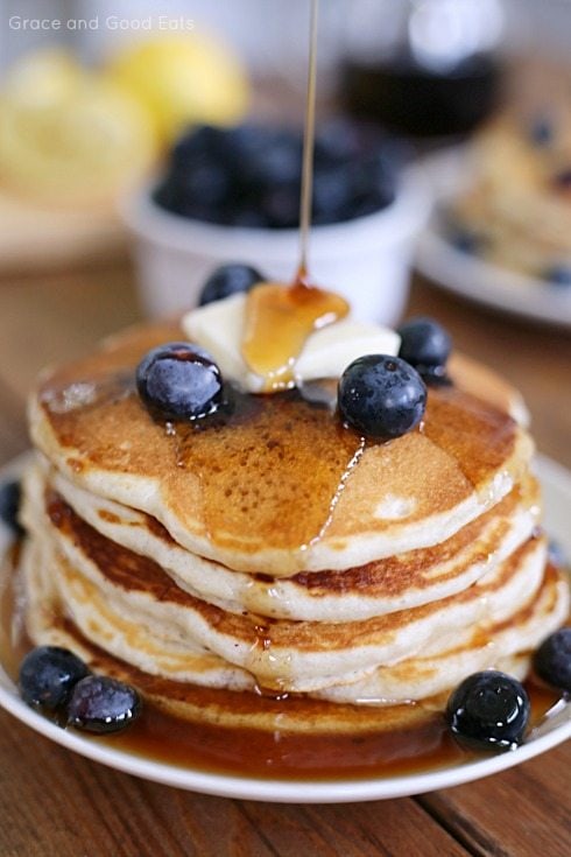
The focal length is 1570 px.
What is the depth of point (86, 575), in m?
0.324
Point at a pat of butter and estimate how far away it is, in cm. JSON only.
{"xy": [312, 357], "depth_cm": 32.8}
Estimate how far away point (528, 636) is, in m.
0.328
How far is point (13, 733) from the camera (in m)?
0.322
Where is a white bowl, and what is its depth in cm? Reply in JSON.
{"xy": [276, 253], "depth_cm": 44.0}
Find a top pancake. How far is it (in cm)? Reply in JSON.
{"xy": [275, 466], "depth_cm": 31.0}
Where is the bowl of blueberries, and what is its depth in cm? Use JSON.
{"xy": [263, 215], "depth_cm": 44.9}
